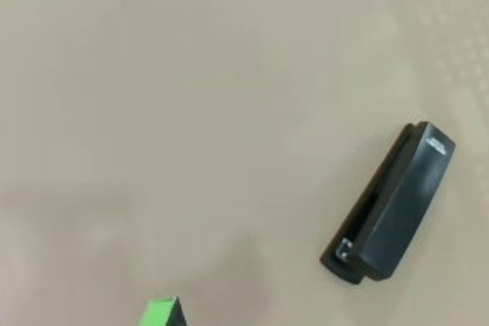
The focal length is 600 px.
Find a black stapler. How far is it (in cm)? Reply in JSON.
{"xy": [366, 248], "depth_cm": 36.5}
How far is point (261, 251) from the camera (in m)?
0.398
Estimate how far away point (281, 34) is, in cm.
42.3
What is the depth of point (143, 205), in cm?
38.3
